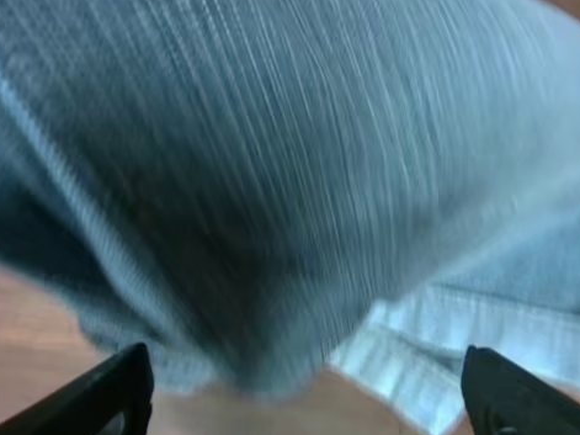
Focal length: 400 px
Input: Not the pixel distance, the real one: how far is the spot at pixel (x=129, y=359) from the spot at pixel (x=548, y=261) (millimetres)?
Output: Approx. 214 mm
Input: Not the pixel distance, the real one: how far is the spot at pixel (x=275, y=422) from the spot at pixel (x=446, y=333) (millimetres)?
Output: Approx. 129 mm
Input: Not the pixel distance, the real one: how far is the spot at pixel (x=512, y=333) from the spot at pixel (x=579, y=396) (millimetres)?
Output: Approx. 42 mm
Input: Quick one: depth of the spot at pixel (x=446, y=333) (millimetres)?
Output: Approx. 228 mm
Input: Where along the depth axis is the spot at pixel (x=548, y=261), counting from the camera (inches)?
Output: Approx. 8.2 in
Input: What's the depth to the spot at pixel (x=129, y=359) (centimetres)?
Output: Approx. 8.5 cm
